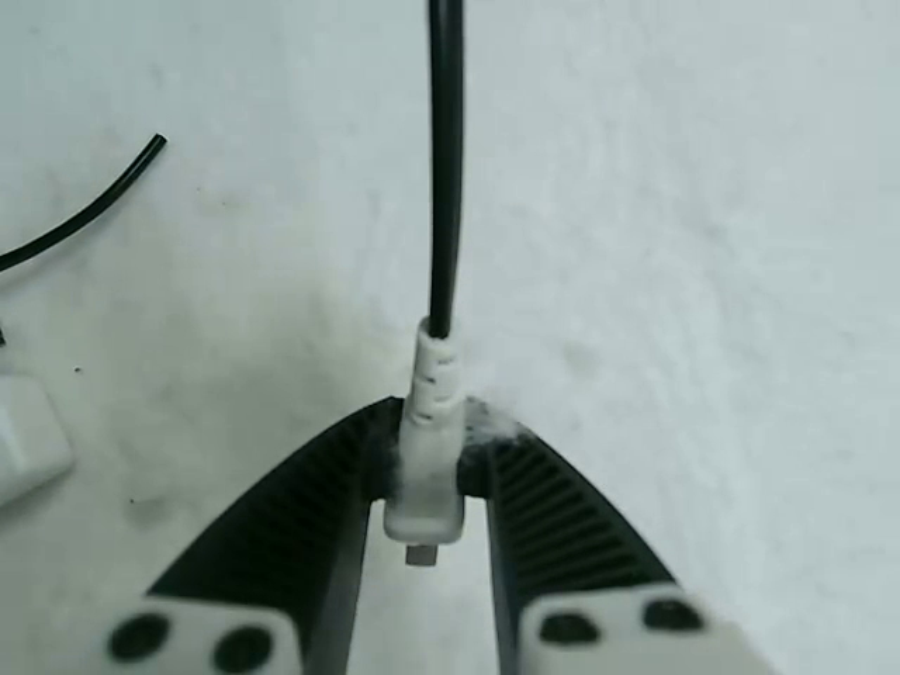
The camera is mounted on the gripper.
(1) What's the grasp width for the white plug at (423, 509)? Use m.
Solution: The white plug at (423, 509): about 0.012 metres.
(2) If I'm looking through this camera, how far away is the small grey stub at (423, 558)? Use m.
Solution: 0.138 metres.
(3) How far into the scene is the white block at (35, 453), counting from the camera? Use m.
Solution: Estimated at 0.170 metres.
